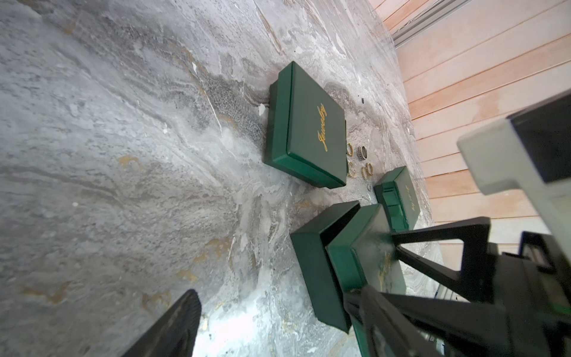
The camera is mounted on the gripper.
(1) Report the depth difference of pixel <371, 56> with respect to pixel <423, 301>. Answer in mm.
Solution: 326
(2) Depth reading at pixel <245, 215>, in mm?
Solution: 152
(3) Who's farther from the camera here, pixel <344, 291> or pixel <287, 181>?
Solution: pixel <287, 181>
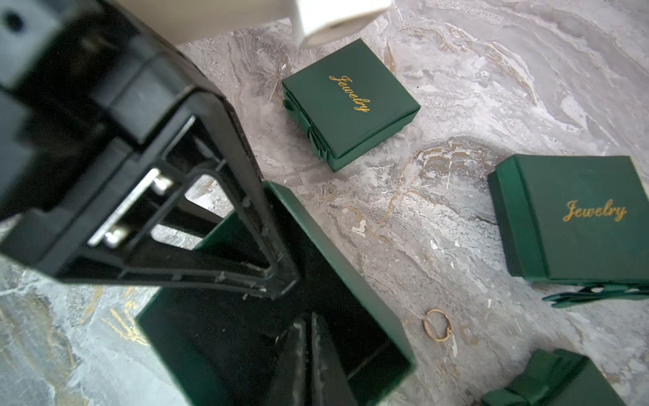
(4) Report the depth difference of pixel <536, 83> with respect to pixel <437, 319>. Answer in mm.
Solution: 66
(5) Depth reading at pixel <525, 94>, in mm?
Solution: 235
(6) Who's farther from the camera here, pixel <444, 34> or pixel <401, 204>?
Solution: pixel <444, 34>
